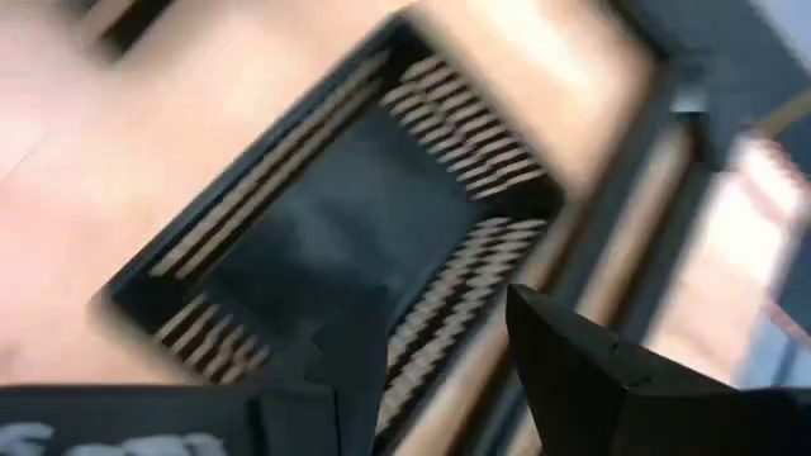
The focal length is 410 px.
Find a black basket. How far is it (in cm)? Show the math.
Location: (384, 207)
Edges: (248, 149), (456, 357)
Apparent size = sqrt((456 - 248)^2 + (357 - 149)^2) = 294 px
Physical size: about 14.4 cm
Distance = focal length * physical size / apparent size = 410 * 14.4 / 294 = 20.1 cm
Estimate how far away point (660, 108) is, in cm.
25.3
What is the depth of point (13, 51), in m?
0.153
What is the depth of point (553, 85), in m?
0.241
